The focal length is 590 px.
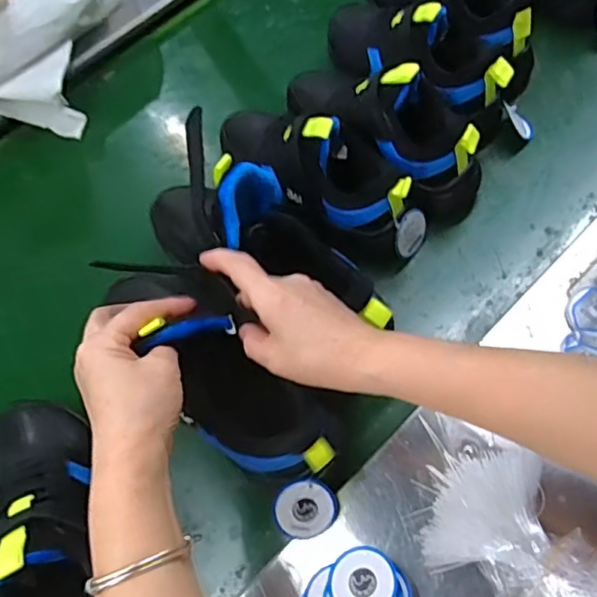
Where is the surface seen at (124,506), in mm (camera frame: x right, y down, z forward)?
(-99, 123, 354)

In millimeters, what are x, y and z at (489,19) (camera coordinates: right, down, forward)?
(202, -288, 608)

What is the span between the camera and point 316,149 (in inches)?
21.05

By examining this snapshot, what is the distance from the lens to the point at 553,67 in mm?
675

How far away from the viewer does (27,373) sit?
24.58 inches

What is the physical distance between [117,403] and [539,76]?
58.1 centimetres

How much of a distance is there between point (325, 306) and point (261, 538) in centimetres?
22.6

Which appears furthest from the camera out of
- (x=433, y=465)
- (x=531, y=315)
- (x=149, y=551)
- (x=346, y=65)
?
(x=346, y=65)

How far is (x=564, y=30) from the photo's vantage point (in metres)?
0.71

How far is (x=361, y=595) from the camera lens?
0.40 m

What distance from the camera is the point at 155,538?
1.162 feet

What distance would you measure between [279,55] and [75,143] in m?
0.26

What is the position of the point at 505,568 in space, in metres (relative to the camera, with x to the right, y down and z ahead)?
(0.150, 0.196, 0.393)

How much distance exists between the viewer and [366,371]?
14.96 inches

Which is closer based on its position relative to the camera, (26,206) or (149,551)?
(149,551)

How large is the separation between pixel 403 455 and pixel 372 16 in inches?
18.43

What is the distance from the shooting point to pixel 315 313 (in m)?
0.40

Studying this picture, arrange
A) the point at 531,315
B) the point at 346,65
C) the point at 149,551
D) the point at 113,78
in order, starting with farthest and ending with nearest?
the point at 113,78, the point at 346,65, the point at 531,315, the point at 149,551

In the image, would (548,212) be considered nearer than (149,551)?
No

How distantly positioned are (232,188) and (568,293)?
0.31m

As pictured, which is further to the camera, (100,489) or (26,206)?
(26,206)

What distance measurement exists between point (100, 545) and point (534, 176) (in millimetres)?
528

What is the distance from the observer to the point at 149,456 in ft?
1.21
